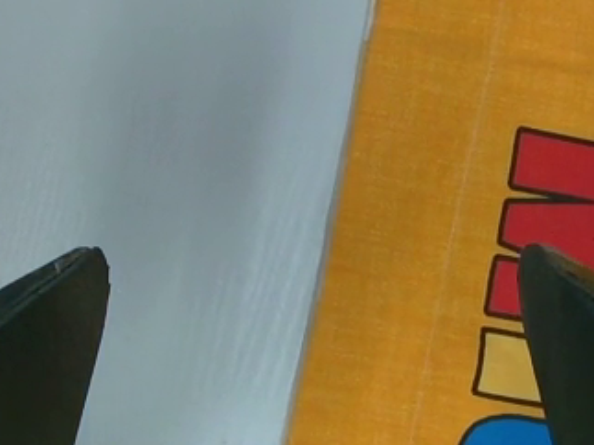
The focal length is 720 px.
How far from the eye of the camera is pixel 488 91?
279 millimetres

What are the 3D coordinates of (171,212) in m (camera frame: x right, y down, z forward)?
(-0.048, -0.004, 0.280)

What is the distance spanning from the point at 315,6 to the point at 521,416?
0.596 feet

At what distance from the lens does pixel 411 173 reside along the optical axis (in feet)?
0.92

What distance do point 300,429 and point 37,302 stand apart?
7.48 inches

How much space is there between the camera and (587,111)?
28.1cm

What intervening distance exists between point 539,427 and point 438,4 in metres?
0.17

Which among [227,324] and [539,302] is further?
[227,324]

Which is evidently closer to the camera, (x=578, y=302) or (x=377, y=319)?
(x=578, y=302)

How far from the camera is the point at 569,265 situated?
5.11 inches

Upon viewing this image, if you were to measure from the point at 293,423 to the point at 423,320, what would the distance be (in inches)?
2.57

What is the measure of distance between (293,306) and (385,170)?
0.211ft

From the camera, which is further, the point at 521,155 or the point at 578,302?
the point at 521,155

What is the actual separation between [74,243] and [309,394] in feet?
0.36

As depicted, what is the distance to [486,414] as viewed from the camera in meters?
0.29

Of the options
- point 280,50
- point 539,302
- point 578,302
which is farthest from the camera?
point 280,50

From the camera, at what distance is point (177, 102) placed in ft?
0.91

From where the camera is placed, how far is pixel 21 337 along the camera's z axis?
109 mm

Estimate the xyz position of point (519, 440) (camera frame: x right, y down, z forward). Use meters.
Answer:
(0.089, 0.087, 0.291)

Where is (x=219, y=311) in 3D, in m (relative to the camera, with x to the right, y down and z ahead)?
(-0.030, 0.034, 0.284)

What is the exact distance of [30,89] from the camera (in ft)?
0.90

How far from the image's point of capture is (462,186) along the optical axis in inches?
11.09

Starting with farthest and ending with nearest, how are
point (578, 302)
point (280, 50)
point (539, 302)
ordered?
point (280, 50) > point (539, 302) > point (578, 302)
